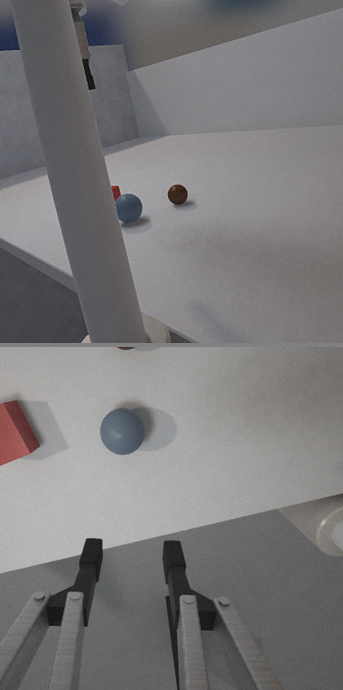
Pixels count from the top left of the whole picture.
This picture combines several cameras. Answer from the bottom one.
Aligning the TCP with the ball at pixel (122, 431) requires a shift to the left.
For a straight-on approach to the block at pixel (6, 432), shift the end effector 16 cm to the left and 2 cm up.
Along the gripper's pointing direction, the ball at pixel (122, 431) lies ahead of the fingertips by 20 cm.
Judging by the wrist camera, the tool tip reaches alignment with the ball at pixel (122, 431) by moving up.
